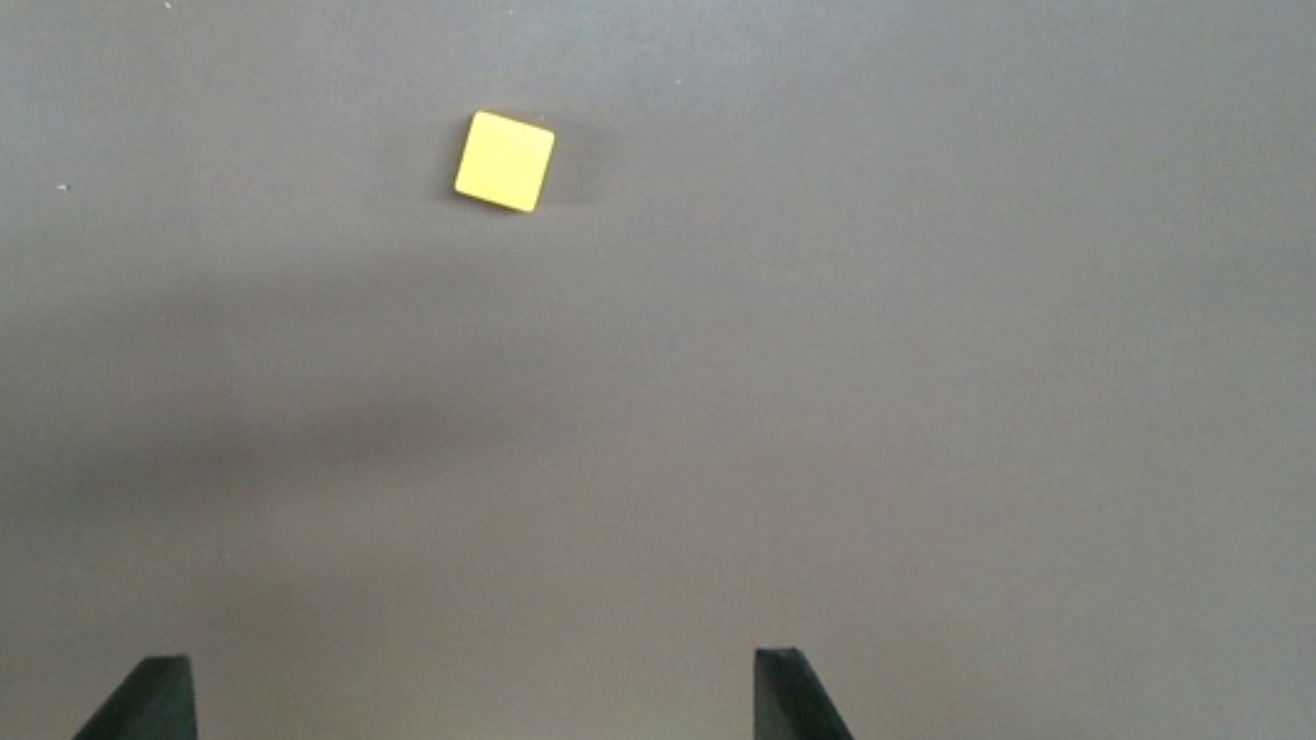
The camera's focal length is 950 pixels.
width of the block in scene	5cm
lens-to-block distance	59cm
